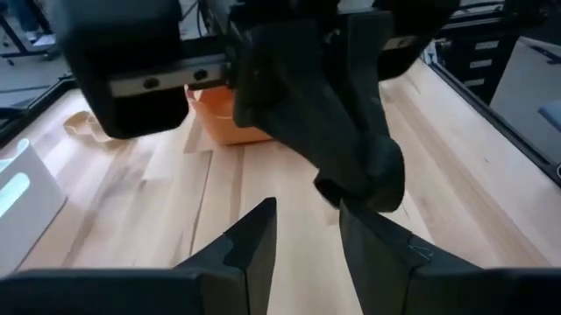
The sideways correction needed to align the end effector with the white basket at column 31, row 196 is 27.5 centimetres left.
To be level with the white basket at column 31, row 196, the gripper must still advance 16.8 centimetres.
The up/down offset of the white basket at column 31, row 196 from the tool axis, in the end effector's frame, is 8.2 centimetres down.
